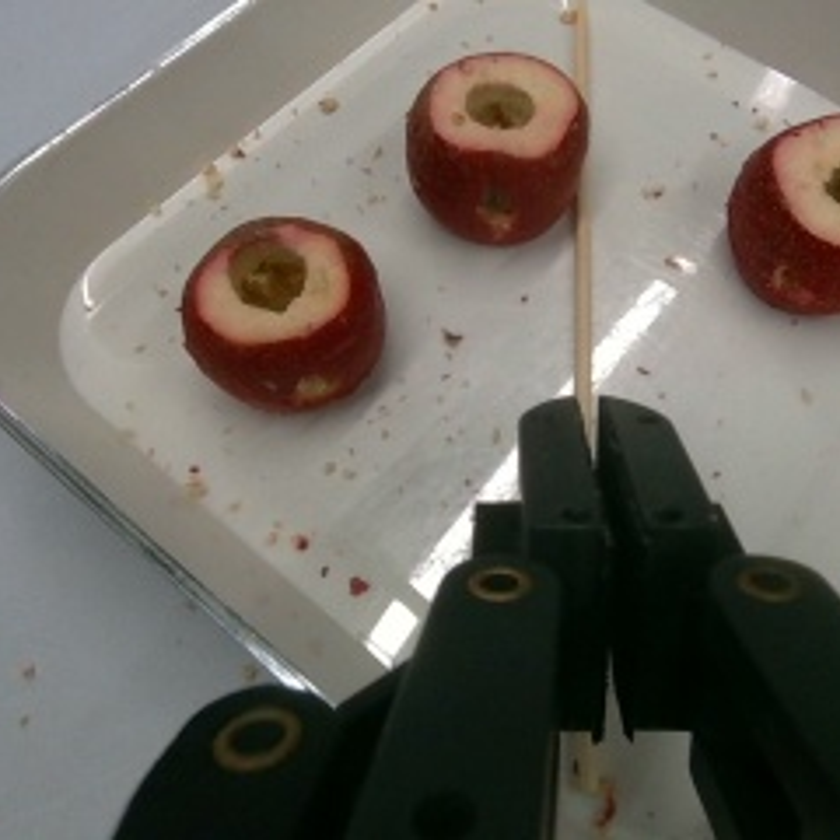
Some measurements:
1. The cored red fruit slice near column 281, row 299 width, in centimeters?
2.7 centimeters
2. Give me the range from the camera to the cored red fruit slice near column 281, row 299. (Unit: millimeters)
112 millimeters
